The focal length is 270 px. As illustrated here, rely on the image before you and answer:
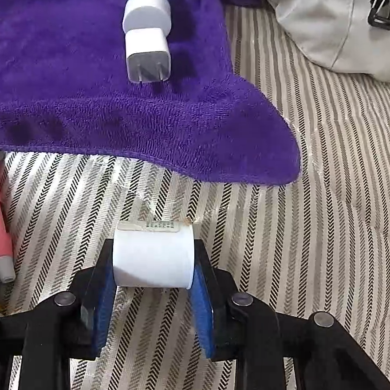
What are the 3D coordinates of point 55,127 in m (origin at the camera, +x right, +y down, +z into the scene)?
(-0.069, -0.034, 0.120)

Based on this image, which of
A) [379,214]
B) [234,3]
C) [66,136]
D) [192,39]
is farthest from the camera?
[234,3]

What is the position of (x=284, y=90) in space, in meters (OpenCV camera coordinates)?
(0.068, -0.075, 0.183)

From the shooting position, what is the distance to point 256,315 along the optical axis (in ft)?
0.234

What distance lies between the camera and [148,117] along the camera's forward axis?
4.56 inches

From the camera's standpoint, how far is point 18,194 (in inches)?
5.05

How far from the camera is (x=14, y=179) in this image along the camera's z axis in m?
0.131

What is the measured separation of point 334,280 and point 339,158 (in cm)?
7.9

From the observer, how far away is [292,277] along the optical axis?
0.128 metres

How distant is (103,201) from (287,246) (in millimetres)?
97

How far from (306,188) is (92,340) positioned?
0.439ft

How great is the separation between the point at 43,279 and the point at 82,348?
0.222 ft

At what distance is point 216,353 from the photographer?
0.065 metres

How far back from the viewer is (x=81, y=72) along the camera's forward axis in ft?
0.539

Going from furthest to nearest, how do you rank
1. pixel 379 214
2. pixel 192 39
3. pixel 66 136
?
pixel 192 39 → pixel 379 214 → pixel 66 136

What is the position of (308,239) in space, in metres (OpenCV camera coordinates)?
(0.061, 0.024, 0.137)

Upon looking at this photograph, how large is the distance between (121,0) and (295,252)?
0.263 m

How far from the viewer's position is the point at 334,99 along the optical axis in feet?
0.620

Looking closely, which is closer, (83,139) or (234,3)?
(83,139)

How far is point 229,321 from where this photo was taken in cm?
7.3

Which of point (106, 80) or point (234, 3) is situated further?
point (234, 3)

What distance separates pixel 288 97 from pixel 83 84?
143 mm

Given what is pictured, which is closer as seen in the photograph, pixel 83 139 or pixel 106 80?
pixel 83 139
